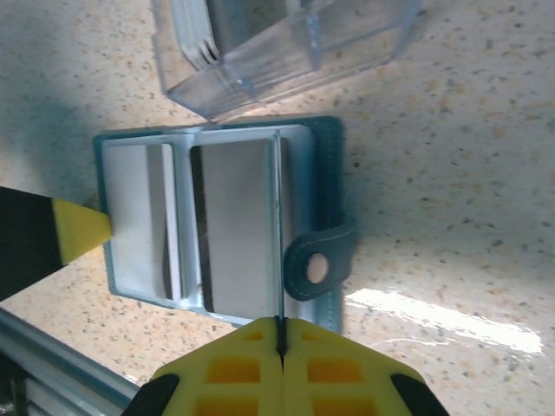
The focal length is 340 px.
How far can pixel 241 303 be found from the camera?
16.8 centimetres

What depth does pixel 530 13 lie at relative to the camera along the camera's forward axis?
0.11m

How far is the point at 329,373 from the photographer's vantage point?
0.231ft

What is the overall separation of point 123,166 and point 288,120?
0.10 meters

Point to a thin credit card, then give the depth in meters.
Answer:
(238, 225), 0.161 meters

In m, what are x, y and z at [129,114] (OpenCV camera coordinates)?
(-0.088, -0.057, 0.200)

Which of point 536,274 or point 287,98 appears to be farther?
point 287,98

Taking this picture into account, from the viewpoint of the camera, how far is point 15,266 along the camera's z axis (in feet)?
0.52

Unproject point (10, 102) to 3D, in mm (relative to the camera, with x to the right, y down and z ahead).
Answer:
(-207, -84, 260)

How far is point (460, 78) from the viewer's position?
0.391 ft

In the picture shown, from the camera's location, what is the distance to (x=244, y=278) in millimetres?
165

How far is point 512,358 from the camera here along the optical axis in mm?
124

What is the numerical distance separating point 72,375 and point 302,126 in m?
0.29

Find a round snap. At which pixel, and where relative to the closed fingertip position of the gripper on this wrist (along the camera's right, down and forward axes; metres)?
[316,265], offset (0.012, -0.015, 0.030)

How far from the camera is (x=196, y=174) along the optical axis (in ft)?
0.55

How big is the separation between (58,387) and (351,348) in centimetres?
32.5

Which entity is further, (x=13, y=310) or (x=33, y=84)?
(x=13, y=310)

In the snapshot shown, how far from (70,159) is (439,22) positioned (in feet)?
0.77
